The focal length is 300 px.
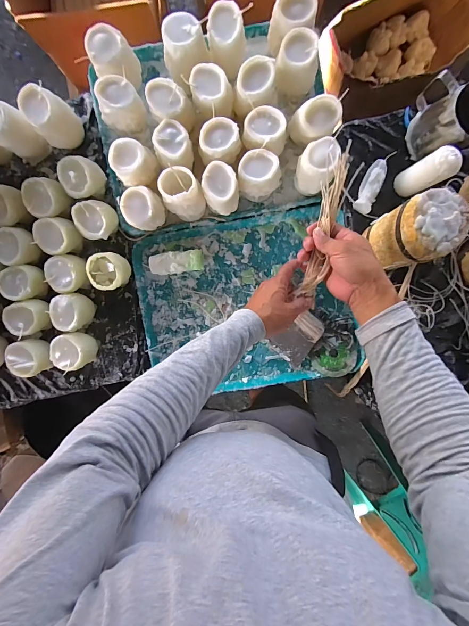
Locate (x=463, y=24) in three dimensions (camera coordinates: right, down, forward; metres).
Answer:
(0.598, -0.754, 0.792)

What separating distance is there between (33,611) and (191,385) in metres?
0.23

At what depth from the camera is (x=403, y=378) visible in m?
0.37

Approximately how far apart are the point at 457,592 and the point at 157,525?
24.7cm

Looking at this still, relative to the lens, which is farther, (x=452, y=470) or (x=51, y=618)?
(x=452, y=470)

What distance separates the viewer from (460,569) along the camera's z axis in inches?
9.46

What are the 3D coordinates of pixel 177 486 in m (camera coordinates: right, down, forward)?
(-0.056, 0.172, 0.301)

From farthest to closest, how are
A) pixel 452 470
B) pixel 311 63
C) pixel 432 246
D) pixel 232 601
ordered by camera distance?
pixel 311 63, pixel 432 246, pixel 452 470, pixel 232 601

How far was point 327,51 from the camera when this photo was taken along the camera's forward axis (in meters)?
0.75

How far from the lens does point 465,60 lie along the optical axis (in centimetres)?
79.1

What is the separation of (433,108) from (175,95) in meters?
0.42

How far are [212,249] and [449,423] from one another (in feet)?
1.57

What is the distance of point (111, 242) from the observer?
63.6 centimetres

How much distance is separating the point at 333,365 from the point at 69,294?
53.8cm

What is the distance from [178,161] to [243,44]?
234 mm

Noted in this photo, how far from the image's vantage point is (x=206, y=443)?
1.189 feet

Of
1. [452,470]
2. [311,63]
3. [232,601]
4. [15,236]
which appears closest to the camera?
[232,601]

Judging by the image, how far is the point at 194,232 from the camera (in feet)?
2.02

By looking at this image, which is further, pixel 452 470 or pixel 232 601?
pixel 452 470

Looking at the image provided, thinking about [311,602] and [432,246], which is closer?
[311,602]

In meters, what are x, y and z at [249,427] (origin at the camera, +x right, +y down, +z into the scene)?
(0.025, 0.191, 0.509)

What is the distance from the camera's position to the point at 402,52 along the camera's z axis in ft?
2.85

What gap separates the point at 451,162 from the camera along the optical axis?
455 mm
